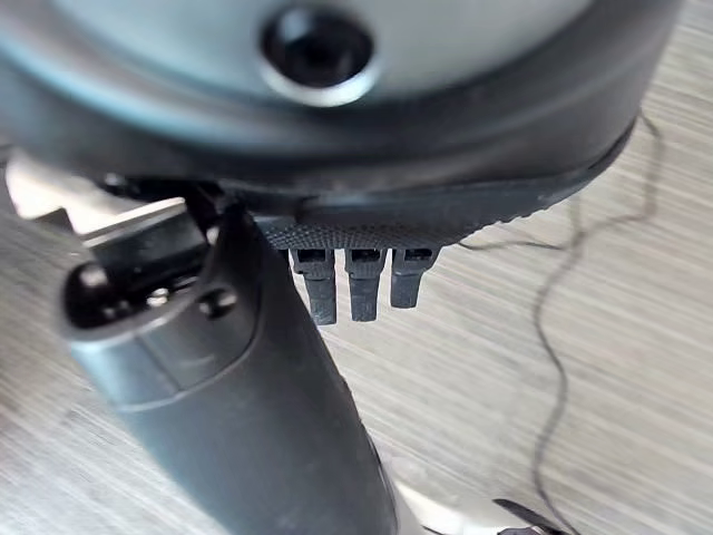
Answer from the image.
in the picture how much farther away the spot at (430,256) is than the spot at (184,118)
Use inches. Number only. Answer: 3.1
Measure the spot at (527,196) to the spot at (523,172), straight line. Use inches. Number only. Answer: 0.3
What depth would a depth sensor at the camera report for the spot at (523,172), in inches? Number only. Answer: 2.5
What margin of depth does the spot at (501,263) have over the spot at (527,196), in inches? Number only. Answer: 20.9
